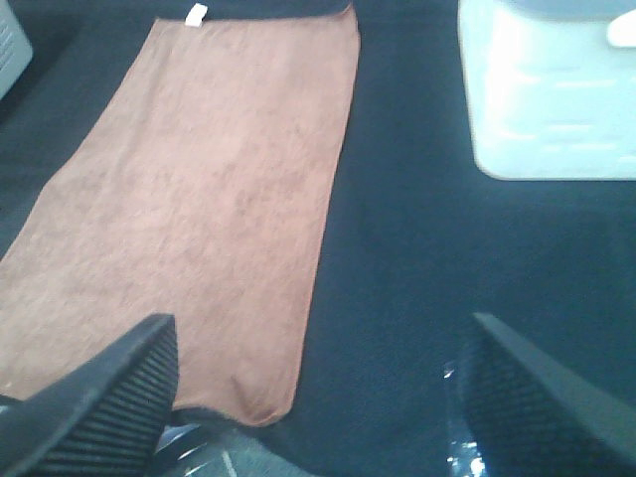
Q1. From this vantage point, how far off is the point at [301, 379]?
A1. 0.407 m

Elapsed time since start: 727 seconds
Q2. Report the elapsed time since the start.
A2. The elapsed time is 727 seconds.

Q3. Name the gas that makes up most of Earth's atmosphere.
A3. Nitrogen makes up most of Earth's atmosphere.

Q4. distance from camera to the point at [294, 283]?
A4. 0.460 m

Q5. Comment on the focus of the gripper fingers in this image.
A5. The gripper fingers look blurry and out of focus.

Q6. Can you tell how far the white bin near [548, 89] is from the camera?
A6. 0.413 m

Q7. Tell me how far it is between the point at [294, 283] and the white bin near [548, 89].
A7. 0.273 m

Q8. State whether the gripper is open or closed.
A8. The gripper is open, with its two fingers wide apart.

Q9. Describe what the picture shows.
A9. A pinkish-tan cloth lies on a dark surface between two dark gripper fingers, with a pale bin-like container at the upper right and part of another pale object at the upper left.

